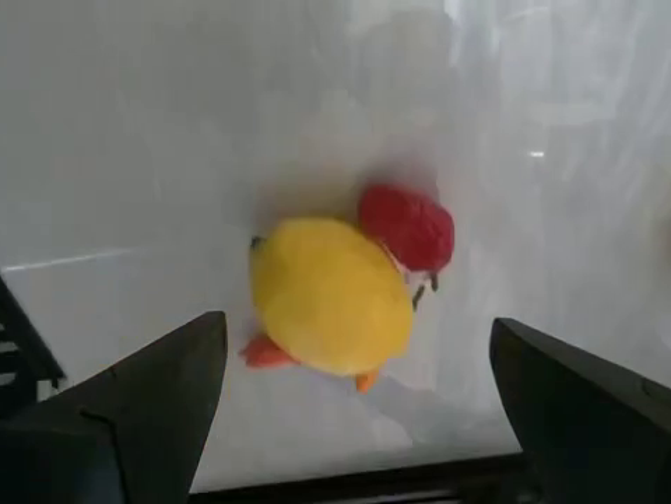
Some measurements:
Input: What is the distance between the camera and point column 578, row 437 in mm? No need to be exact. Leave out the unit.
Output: 78
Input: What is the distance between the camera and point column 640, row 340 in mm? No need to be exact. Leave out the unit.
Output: 230
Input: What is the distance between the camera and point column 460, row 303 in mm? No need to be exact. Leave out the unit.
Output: 209
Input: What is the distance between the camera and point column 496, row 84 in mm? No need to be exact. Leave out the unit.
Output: 157
